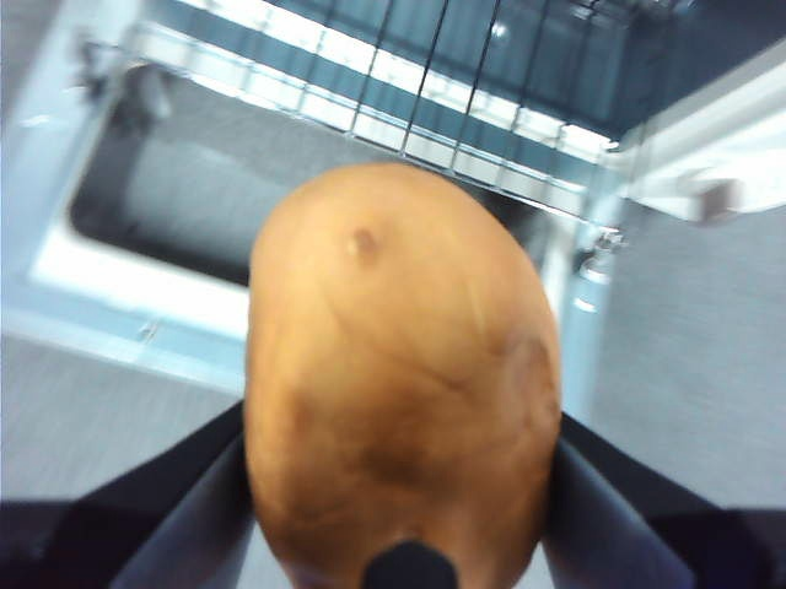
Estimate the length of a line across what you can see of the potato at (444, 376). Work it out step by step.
Real span ≈ 5.2 cm
Endpoints: (247, 376), (559, 376)
Span in pixels = 559 − 247 = 312 px
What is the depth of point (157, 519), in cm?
7.2
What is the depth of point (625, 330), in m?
0.35
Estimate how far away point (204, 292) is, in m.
0.29
